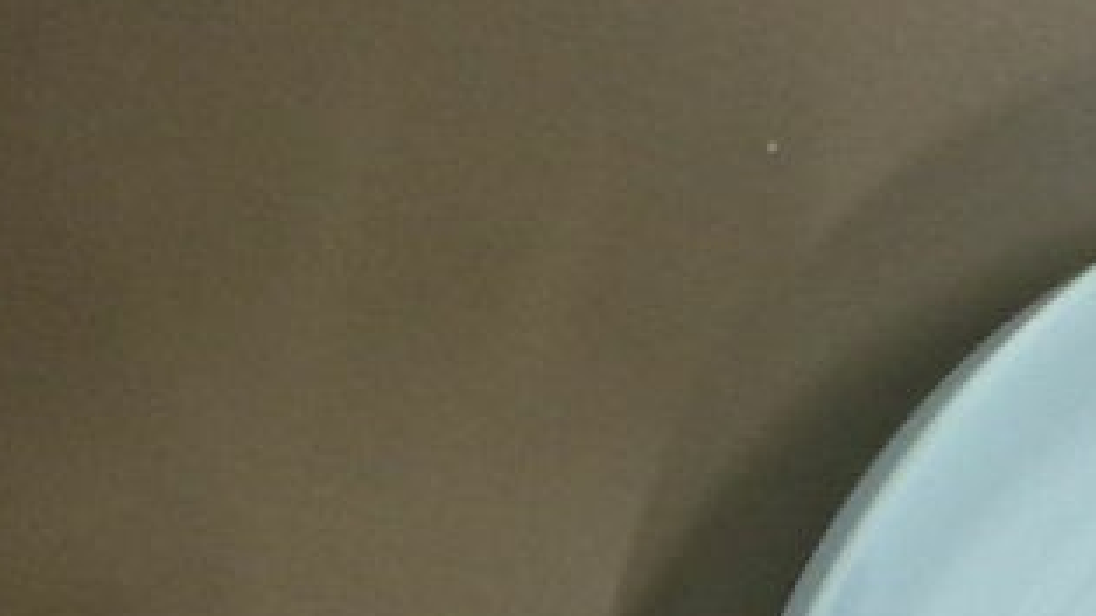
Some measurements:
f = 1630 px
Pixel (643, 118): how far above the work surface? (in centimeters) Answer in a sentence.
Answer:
Pixel (643, 118) is 0.0 cm above the work surface.
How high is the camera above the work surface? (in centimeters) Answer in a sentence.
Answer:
The lens's height over the work surface is 16.9 cm.
